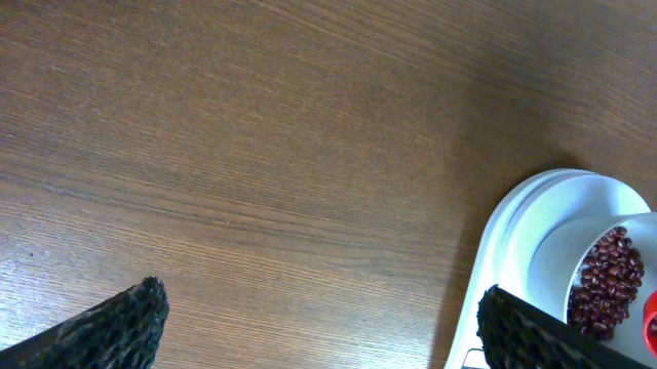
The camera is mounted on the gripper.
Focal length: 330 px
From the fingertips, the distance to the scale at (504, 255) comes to twenty-one centimetres.
